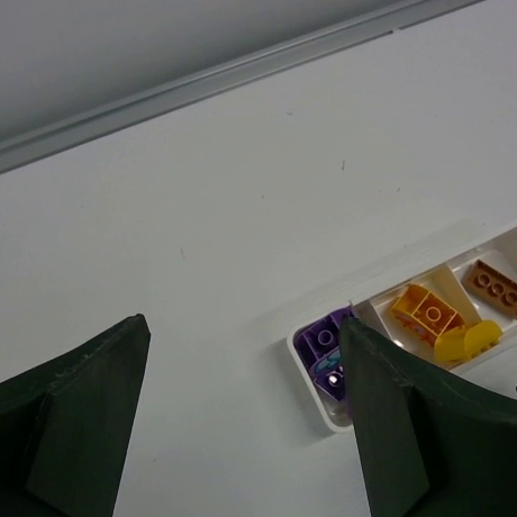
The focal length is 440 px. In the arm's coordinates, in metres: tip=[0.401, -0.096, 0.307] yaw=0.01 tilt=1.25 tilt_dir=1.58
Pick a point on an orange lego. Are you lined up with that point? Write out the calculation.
Orange lego: pixel (420, 311)
Going straight down, the gripper lands at: (260, 403)
Gap right in the image ≈ 0.154 m
Gap up in the image ≈ 0.078 m
Image right, in the arm's axes = (cos(yaw), sin(yaw)) = (cos(0.01), sin(0.01)) = (1.000, 0.010)
Image up, in the arm's axes = (-sin(yaw), cos(yaw)) = (-0.010, 1.000)
Move = gap right × image right + gap up × image up = 0.154 × (1.000, 0.010) + 0.078 × (-0.010, 1.000) = (0.153, 0.080) m
Target = tip + move = (0.401, -0.096) + (0.153, 0.080) = (0.554, -0.016) m
Distance to move = √(0.153² + 0.080²) = 0.173 m
Lined up (within 0.02 m)? 0.173 ≥ 0.02, so no
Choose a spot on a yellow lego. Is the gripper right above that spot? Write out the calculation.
Yellow lego: pixel (463, 343)
Going straight down, the gripper lands at: (260, 403)
Gap right in the image ≈ 0.170 m
Gap up in the image ≈ 0.038 m
Image right, in the arm's axes = (cos(yaw), sin(yaw)) = (cos(0.01), sin(0.01)) = (1.000, 0.010)
Image up, in the arm's axes = (-sin(yaw), cos(yaw)) = (-0.010, 1.000)
Move = gap right × image right + gap up × image up = 0.170 × (1.000, 0.010) + 0.038 × (-0.010, 1.000) = (0.170, 0.040) m
Target = tip + move = (0.401, -0.096) + (0.170, 0.040) = (0.571, -0.056) m
Distance to move = √(0.170² + 0.040²) = 0.175 m
Lined up (within 0.02 m)? 0.175 ≥ 0.02, so no
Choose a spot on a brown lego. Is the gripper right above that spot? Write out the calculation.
Brown lego: pixel (488, 283)
Going straight down, the gripper lands at: (260, 403)
Gap right in the image ≈ 0.232 m
Gap up in the image ≈ 0.111 m
Image right, in the arm's axes = (cos(yaw), sin(yaw)) = (cos(0.01), sin(0.01)) = (1.000, 0.010)
Image up, in the arm's axes = (-sin(yaw), cos(yaw)) = (-0.010, 1.000)
Move = gap right × image right + gap up × image up = 0.232 × (1.000, 0.010) + 0.111 × (-0.010, 1.000) = (0.231, 0.113) m
Target = tip + move = (0.401, -0.096) + (0.231, 0.113) = (0.632, 0.017) m
Distance to move = √(0.231² + 0.113²) = 0.257 m
Lined up (within 0.02 m)? 0.257 ≥ 0.02, so no
